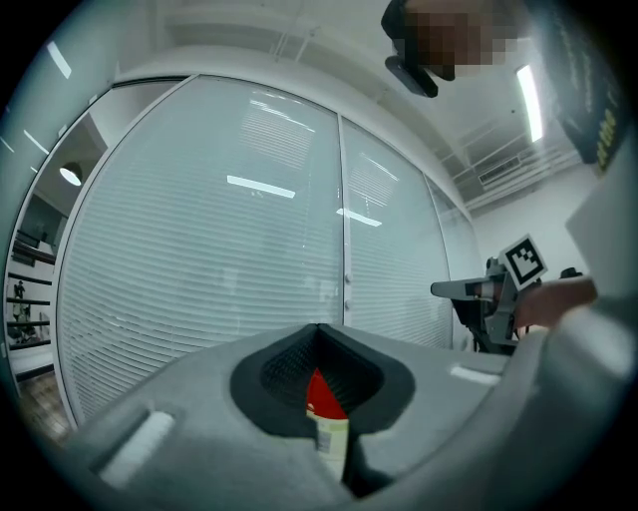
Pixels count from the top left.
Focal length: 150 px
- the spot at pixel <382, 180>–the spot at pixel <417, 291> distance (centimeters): 70.4
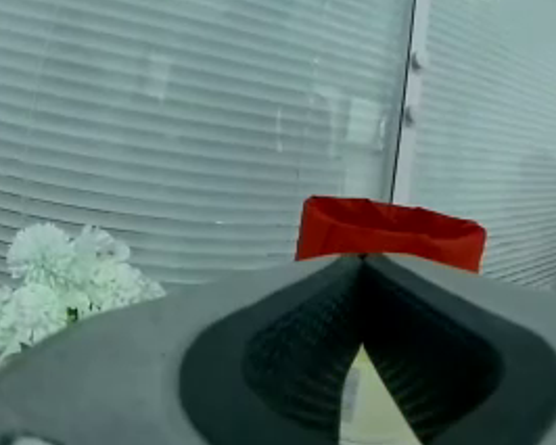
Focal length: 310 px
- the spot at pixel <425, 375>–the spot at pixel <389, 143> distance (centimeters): 45.7
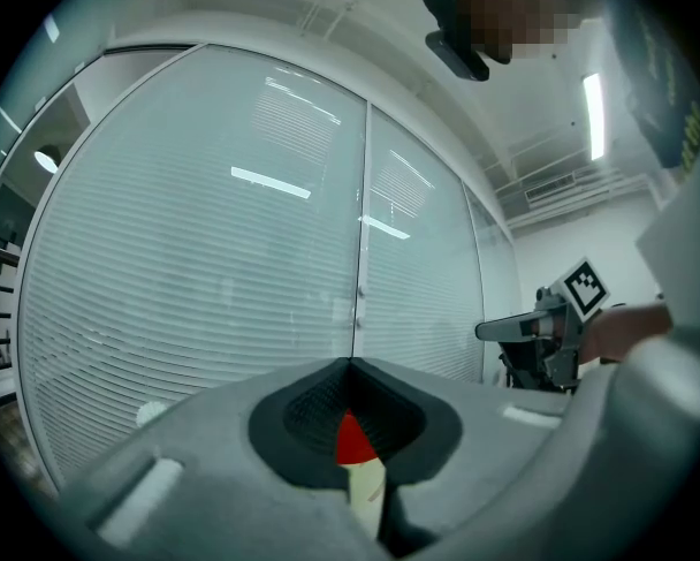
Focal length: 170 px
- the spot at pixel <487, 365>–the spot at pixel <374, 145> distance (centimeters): 161.0
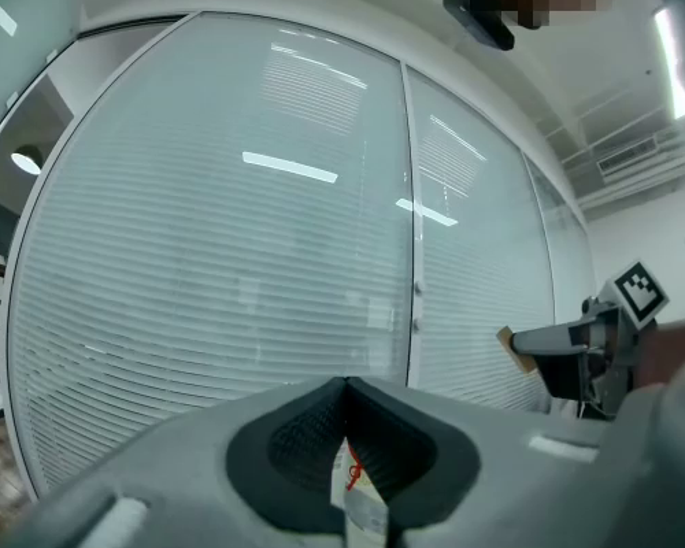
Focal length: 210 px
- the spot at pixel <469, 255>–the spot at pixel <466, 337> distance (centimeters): 27.1
